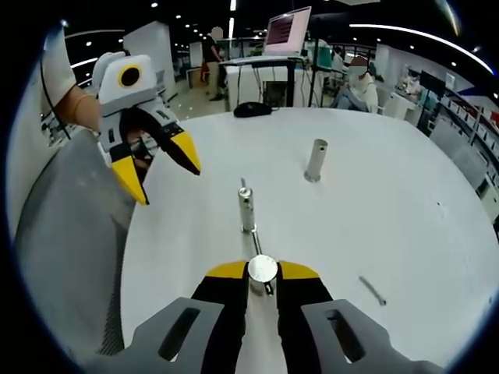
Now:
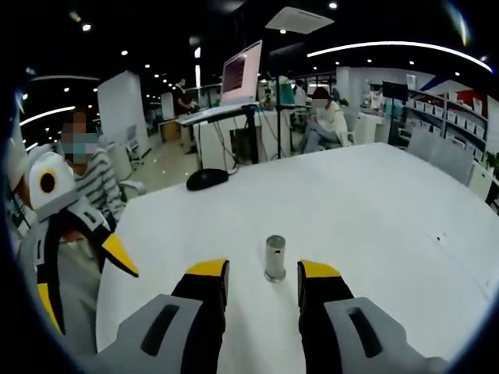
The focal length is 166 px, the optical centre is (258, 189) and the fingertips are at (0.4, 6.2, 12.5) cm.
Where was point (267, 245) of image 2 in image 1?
[314, 145]
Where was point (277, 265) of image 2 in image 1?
[316, 169]
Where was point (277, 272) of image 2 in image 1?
[314, 174]
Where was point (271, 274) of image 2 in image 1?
[310, 175]
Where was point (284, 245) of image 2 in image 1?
[326, 147]
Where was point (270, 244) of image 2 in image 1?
[316, 143]
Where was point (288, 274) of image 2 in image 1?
[322, 180]
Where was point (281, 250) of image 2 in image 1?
[324, 149]
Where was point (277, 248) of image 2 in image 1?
[322, 145]
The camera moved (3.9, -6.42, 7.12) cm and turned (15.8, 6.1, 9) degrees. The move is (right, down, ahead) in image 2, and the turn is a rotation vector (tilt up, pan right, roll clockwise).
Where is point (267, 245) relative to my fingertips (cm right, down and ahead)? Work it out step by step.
Same point in image 1: (314, 145)
Lens distortion: too large to triangulate
Depth by eye ≈ 15.3 cm
Right of the camera ≈ 0.9 cm
Down from the camera ≈ 5.5 cm
From the fingertips = (right, down, depth) - fingertips = (0.9, 5.5, 15.3) - (0.4, 6.2, 12.5) = (0.5, -0.7, 2.8) cm
Between the fingers? no
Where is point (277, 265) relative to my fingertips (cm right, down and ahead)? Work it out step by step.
Same point in image 1: (316, 169)
Lens distortion: too large to triangulate
Depth by eye ≈ 16.0 cm
Right of the camera ≈ 2.1 cm
Down from the camera ≈ 8.0 cm
From the fingertips = (right, down, depth) - fingertips = (2.1, 8.0, 16.0) - (0.4, 6.2, 12.5) = (1.7, 1.8, 3.5) cm
Between the fingers? no
